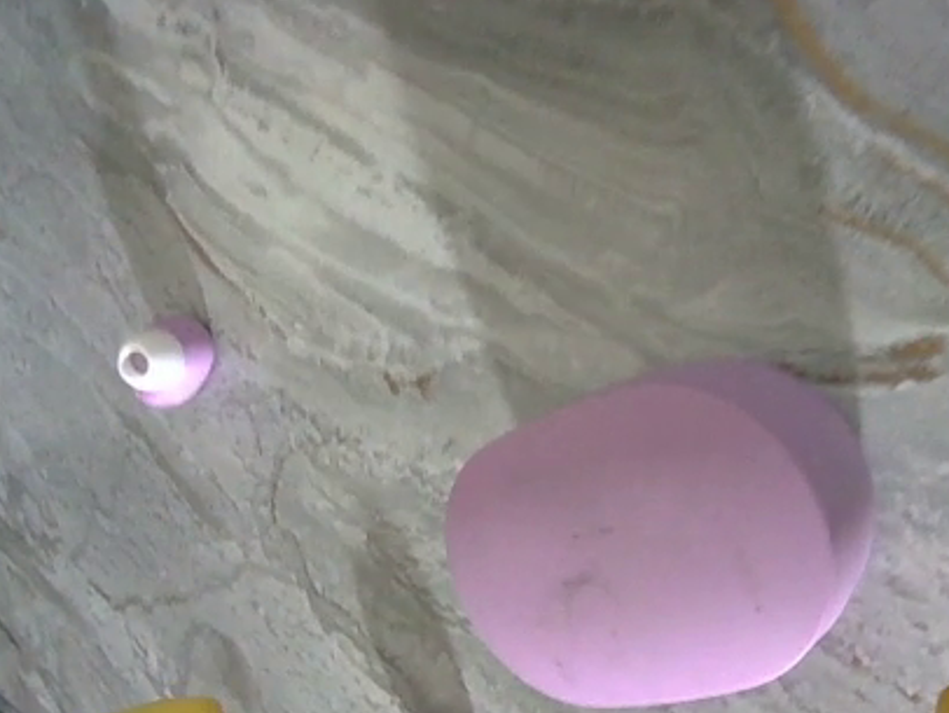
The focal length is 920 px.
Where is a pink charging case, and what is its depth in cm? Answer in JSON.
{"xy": [657, 543], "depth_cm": 10.9}
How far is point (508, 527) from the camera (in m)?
0.122
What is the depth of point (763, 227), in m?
0.121
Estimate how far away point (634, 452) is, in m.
0.110
